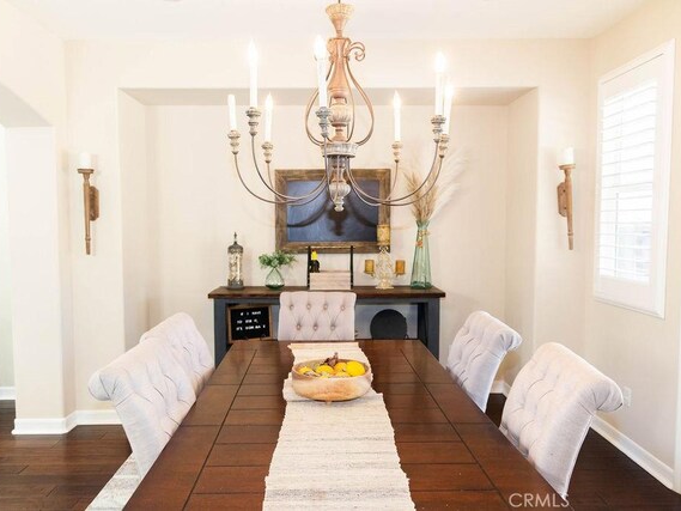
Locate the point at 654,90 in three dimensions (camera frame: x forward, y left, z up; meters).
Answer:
(2.87, -1.73, 0.91)

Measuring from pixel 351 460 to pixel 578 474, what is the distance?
208 cm

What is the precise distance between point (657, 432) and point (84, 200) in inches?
149

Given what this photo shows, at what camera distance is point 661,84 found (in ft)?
9.24

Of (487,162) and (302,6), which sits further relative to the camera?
(487,162)

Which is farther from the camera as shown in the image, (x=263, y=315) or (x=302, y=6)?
(x=263, y=315)

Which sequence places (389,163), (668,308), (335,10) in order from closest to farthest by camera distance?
(335,10), (668,308), (389,163)

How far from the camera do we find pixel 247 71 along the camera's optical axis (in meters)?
3.48

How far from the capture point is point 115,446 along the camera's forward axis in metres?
3.24

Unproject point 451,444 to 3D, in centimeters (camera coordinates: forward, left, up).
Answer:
(152, -33, -56)

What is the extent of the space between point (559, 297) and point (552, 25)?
1.79 m

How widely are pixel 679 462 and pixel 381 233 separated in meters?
2.32

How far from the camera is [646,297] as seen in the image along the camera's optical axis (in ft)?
9.58

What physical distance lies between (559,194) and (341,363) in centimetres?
223

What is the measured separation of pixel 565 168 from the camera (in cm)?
340

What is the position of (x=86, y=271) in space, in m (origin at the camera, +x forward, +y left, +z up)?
(3.54, 1.78, -0.11)

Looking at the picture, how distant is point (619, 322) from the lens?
10.6 feet

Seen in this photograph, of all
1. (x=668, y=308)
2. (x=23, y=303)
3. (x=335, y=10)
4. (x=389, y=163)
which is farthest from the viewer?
(x=389, y=163)

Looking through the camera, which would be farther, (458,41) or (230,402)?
(458,41)

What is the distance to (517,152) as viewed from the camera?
3.94m

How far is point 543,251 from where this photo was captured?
11.8 feet

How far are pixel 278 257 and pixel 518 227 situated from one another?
72.5 inches

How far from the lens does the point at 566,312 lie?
363 cm
